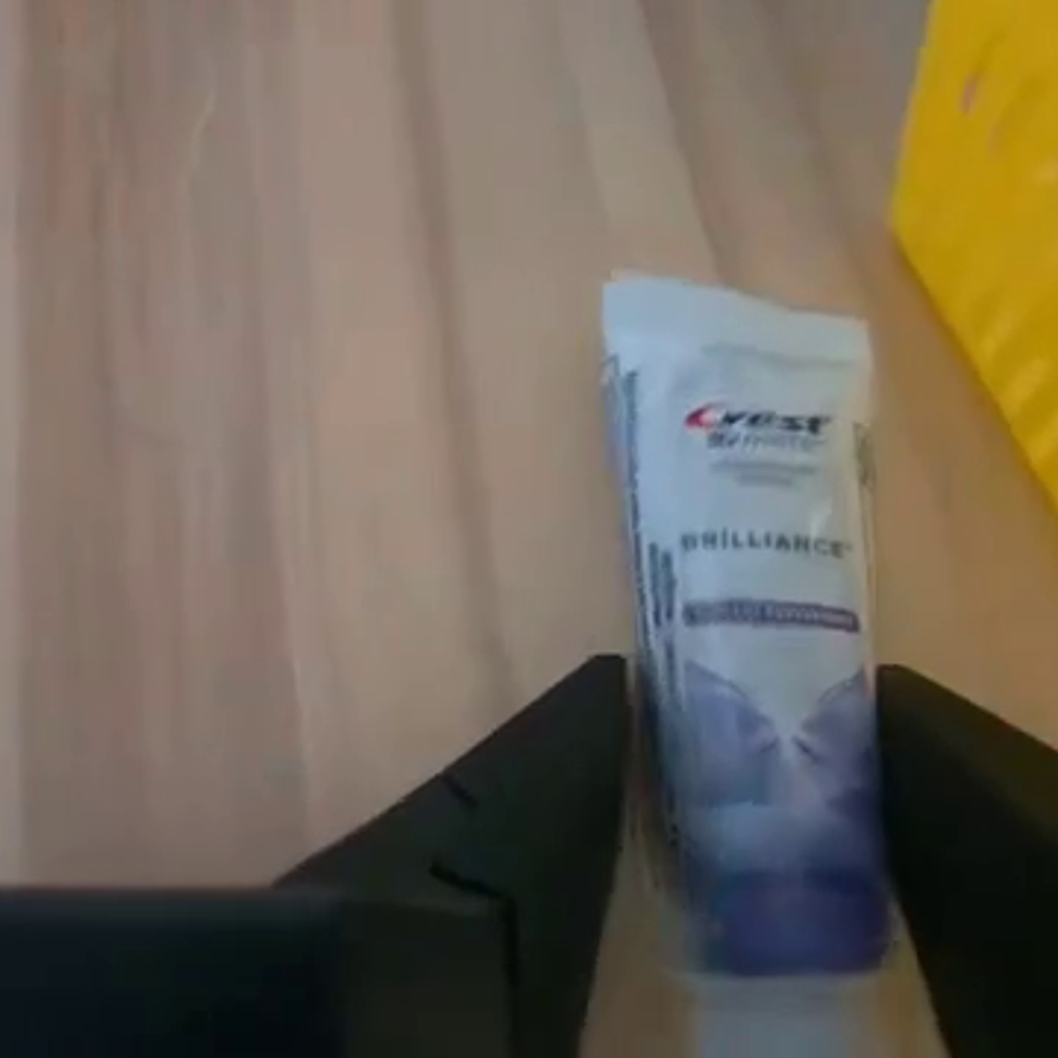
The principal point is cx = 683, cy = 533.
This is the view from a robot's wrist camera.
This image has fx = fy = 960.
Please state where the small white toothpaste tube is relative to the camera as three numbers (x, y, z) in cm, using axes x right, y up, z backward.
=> (0.7, 1.7, -10.2)
